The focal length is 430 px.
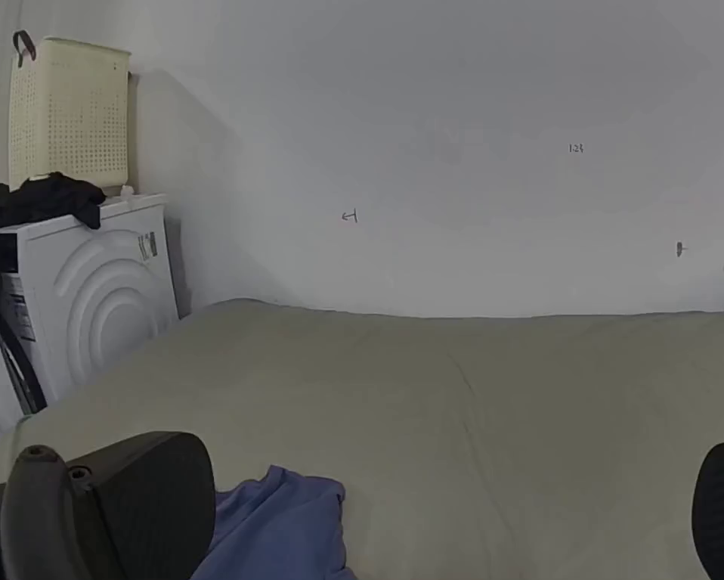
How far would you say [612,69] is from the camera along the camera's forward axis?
901 millimetres

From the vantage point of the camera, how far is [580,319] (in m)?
1.012

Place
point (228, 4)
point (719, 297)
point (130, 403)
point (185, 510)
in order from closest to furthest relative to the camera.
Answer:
point (185, 510) → point (130, 403) → point (719, 297) → point (228, 4)

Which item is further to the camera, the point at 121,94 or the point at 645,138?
the point at 121,94

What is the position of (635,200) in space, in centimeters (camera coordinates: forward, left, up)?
(98.8, -74.5, 23.9)

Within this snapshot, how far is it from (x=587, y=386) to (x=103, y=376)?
3.298ft

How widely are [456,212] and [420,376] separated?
0.510 meters

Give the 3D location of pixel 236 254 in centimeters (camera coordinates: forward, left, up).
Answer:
(137.1, 41.2, 10.7)

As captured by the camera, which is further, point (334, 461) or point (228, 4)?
point (228, 4)

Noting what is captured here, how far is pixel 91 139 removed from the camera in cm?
113.4

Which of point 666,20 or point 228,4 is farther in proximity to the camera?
point 228,4

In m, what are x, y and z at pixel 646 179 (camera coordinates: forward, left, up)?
(0.963, -0.770, 0.295)

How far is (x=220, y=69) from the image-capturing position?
120.8 centimetres

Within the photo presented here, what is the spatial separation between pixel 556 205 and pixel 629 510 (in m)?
0.841

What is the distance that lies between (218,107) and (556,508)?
53.00 inches

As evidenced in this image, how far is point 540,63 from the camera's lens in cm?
95.5

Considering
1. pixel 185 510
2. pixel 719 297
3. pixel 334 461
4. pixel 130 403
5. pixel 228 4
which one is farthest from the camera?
pixel 228 4

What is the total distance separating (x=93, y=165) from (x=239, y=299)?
63.4cm

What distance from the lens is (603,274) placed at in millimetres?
1073

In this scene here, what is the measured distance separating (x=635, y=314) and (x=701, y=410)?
483mm

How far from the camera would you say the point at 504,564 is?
0.402 meters

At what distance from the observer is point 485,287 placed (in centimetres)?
117.7

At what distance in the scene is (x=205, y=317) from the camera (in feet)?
3.905
